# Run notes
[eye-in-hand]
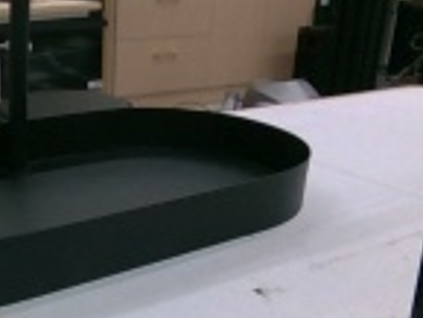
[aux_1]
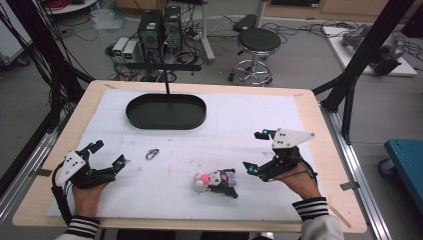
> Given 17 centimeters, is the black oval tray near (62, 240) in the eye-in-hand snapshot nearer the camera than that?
No
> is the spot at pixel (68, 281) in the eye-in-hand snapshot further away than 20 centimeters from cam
Yes
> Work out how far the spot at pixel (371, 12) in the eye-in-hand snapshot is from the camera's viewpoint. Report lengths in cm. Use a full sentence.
From the look of it, the spot at pixel (371, 12) in the eye-in-hand snapshot is 166.3 centimeters from the camera.
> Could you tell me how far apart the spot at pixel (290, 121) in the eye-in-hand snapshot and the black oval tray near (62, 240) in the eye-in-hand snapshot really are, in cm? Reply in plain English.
Straight-line distance, the spot at pixel (290, 121) in the eye-in-hand snapshot to the black oval tray near (62, 240) in the eye-in-hand snapshot: 35.0 centimeters.
